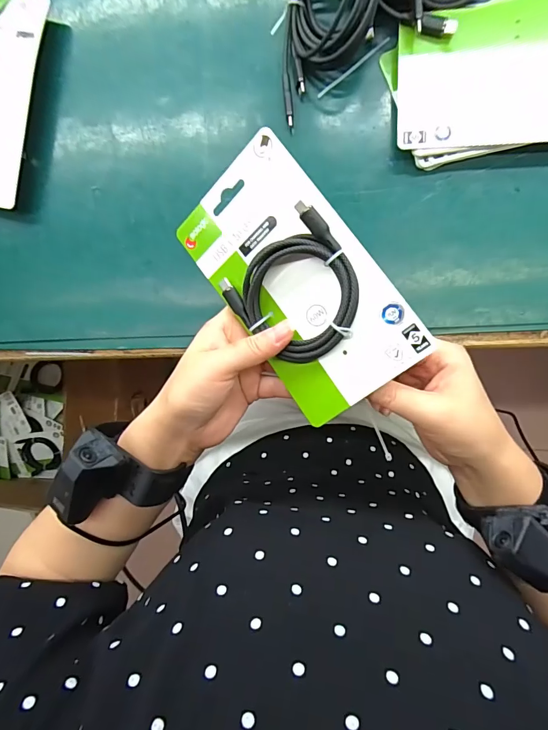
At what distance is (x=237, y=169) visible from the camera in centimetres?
26.8

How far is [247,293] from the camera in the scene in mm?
271

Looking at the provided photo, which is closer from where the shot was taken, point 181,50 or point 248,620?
point 248,620

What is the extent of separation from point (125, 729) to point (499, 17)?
0.51m

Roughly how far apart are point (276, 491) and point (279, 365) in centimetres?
13.0

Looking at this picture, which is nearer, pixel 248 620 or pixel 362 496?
pixel 248 620

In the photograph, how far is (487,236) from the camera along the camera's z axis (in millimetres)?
309

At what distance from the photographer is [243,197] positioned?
27.1cm

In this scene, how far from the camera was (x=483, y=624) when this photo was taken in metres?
0.22

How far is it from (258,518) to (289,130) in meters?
0.30

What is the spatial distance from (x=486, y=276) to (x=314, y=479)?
0.23 m

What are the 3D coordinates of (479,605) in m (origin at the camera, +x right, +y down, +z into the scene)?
(0.119, 0.140, 0.228)

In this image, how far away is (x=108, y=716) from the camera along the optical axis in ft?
0.61

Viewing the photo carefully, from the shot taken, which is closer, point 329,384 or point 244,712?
point 244,712

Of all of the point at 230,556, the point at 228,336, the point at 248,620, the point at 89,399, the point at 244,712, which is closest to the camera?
the point at 244,712

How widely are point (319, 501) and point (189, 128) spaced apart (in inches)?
13.09

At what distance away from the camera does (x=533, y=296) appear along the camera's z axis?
1.003ft

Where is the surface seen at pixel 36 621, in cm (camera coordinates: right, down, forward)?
(-15.5, 16.8, 25.7)

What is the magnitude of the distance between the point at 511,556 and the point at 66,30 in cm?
54.5

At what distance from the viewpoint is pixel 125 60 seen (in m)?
0.34

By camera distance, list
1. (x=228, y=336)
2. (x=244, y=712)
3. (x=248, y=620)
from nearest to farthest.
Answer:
(x=244, y=712) → (x=248, y=620) → (x=228, y=336)

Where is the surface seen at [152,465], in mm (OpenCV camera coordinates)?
(-86, 71, 278)

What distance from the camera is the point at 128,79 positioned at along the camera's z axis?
0.34 metres
